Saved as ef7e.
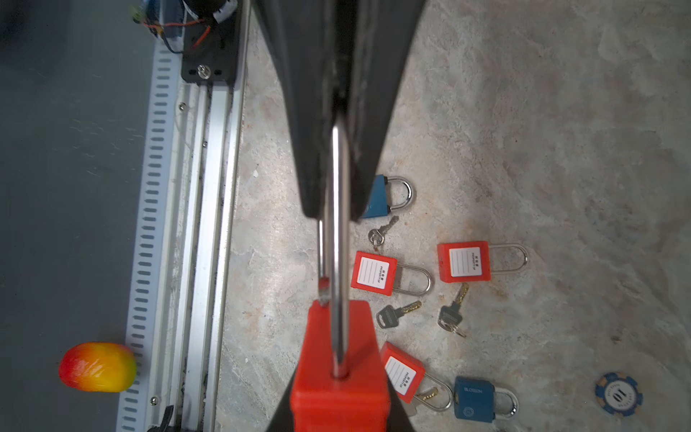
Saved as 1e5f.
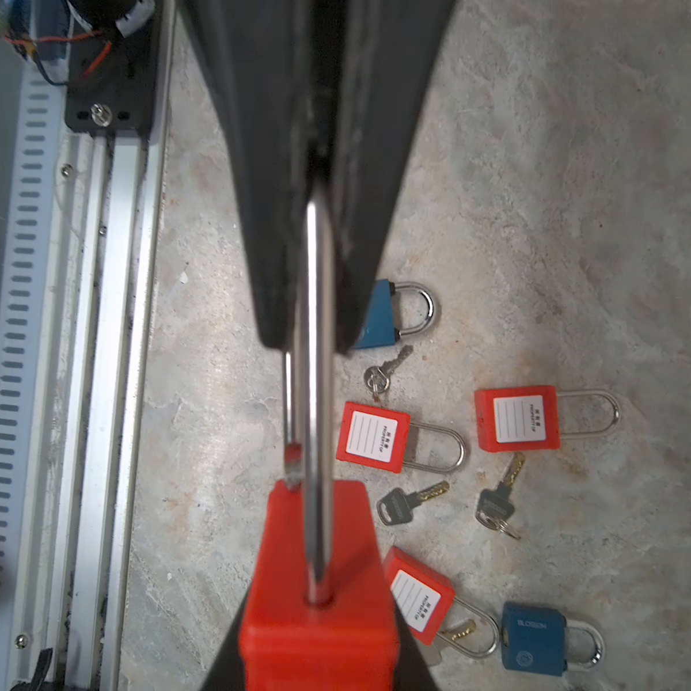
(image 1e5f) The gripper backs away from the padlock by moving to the left.
